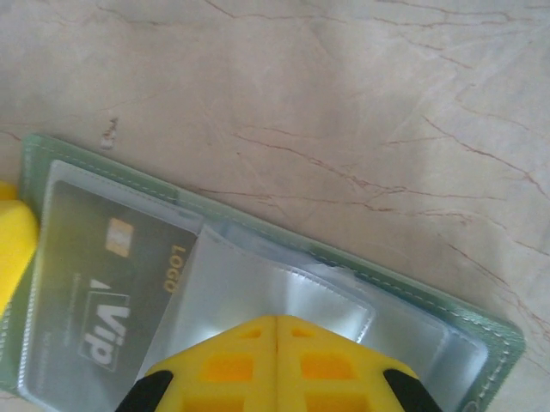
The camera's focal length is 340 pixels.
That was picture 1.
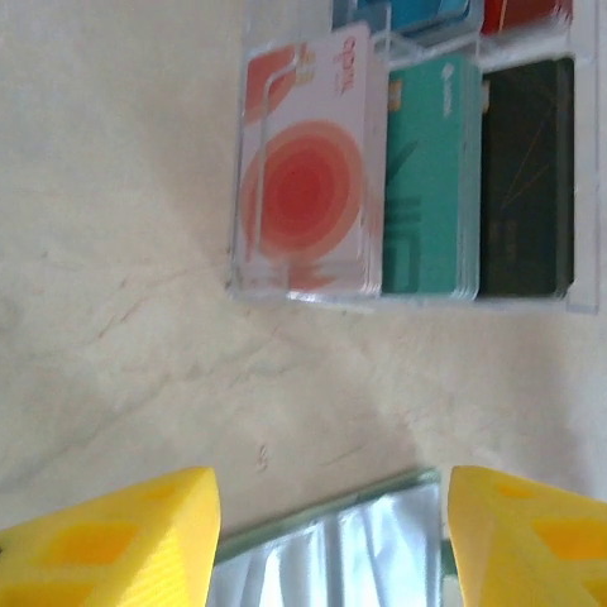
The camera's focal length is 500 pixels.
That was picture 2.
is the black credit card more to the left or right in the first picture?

Left.

